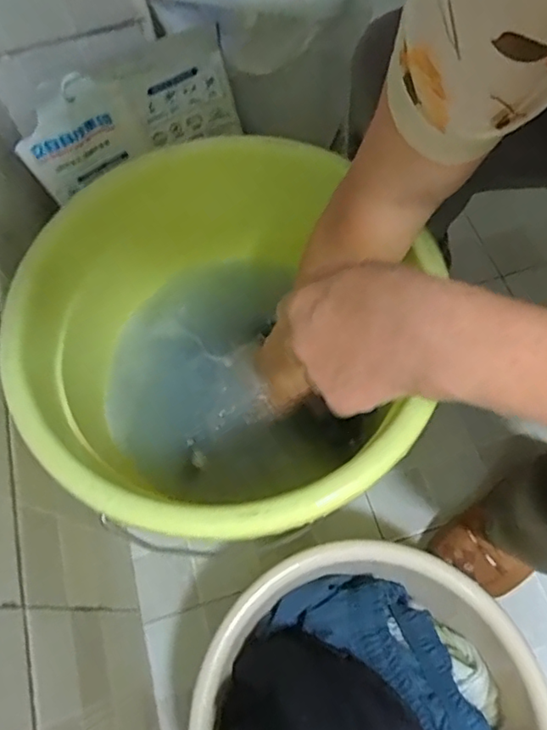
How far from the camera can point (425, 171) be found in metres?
0.368

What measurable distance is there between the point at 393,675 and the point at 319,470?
0.202 metres

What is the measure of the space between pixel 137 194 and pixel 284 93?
0.244 meters

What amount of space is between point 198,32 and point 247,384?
40.6 centimetres

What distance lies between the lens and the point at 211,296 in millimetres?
602

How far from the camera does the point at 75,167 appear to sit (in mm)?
694

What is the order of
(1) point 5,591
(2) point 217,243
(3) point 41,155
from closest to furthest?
1. (1) point 5,591
2. (2) point 217,243
3. (3) point 41,155

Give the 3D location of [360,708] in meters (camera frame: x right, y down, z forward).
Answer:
(0.077, 0.306, 0.507)

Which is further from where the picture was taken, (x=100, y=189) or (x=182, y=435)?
(x=182, y=435)

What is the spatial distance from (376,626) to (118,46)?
0.703m

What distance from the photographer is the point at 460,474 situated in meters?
0.694

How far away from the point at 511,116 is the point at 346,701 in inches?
19.37

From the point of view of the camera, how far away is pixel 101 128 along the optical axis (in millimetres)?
673

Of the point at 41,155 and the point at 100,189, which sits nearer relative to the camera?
the point at 100,189

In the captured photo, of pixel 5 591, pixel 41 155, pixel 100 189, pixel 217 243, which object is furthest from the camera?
pixel 41 155

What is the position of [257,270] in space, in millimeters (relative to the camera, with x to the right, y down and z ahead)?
(-18, -103, 604)

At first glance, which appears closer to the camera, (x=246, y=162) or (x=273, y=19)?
(x=246, y=162)

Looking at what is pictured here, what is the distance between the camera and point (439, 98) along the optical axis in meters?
0.302

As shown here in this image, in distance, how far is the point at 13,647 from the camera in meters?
0.373

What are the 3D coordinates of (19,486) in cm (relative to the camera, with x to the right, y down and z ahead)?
(-20.1, 9.6, 44.3)

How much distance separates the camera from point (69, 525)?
1.730 ft

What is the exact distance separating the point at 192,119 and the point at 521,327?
0.596 m

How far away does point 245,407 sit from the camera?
1.928 ft
